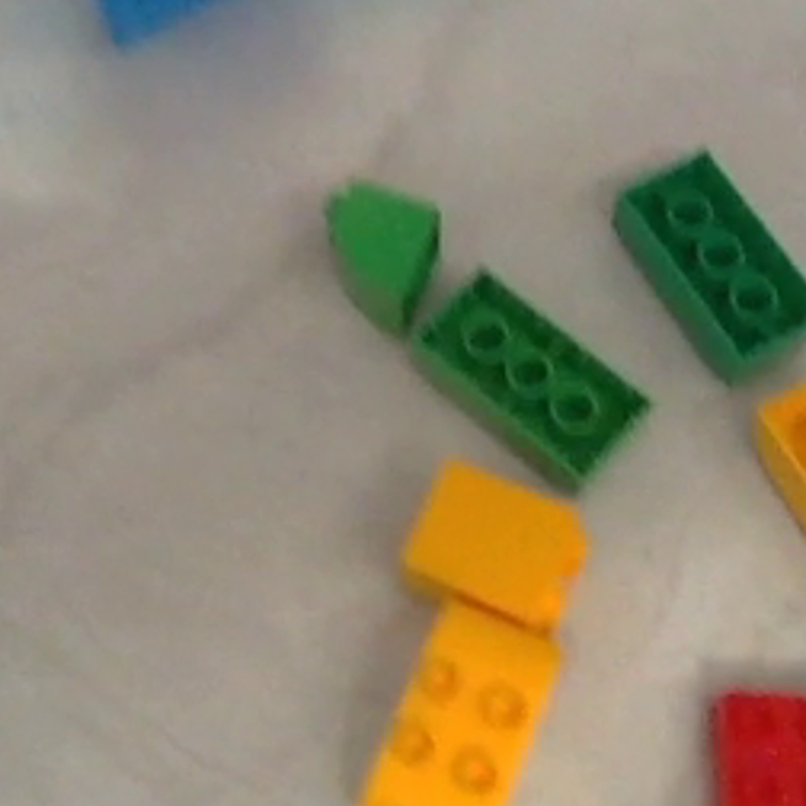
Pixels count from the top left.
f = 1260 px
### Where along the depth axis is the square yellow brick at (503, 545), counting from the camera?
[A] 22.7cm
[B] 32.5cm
B

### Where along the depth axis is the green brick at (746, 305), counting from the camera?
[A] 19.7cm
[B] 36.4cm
B

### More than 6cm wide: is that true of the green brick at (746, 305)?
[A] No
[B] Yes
A

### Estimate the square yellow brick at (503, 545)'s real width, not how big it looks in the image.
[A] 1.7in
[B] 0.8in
A

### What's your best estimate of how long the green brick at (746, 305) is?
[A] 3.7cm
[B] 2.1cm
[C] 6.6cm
C

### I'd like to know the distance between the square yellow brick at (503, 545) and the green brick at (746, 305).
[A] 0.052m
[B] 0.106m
B

